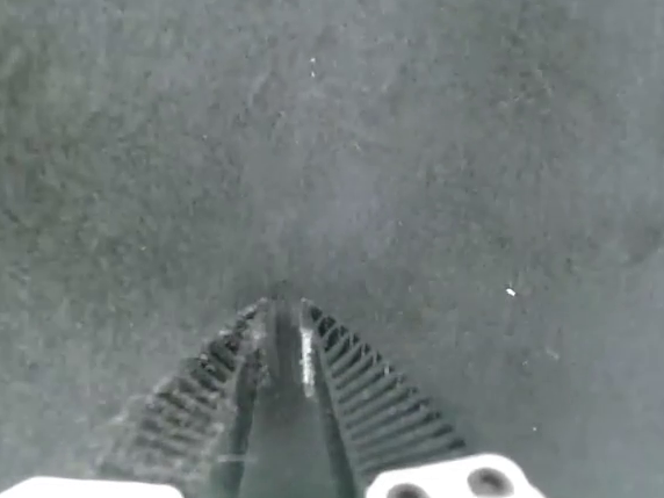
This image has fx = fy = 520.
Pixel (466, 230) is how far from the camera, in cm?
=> 14.5 centimeters
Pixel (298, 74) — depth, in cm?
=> 13.7 centimeters
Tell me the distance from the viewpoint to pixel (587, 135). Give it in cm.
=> 14.9 centimeters
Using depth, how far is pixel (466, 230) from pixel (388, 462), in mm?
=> 78 millimeters
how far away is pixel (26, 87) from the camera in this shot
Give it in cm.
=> 12.7 centimeters
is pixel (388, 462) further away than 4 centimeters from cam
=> yep
